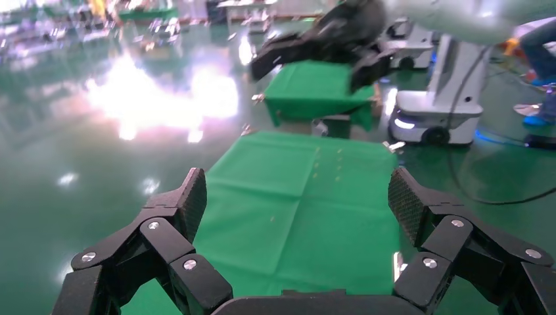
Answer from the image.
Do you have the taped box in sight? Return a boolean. False
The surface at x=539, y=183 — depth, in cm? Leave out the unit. 117
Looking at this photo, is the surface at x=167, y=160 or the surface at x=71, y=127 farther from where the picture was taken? surface at x=71, y=127
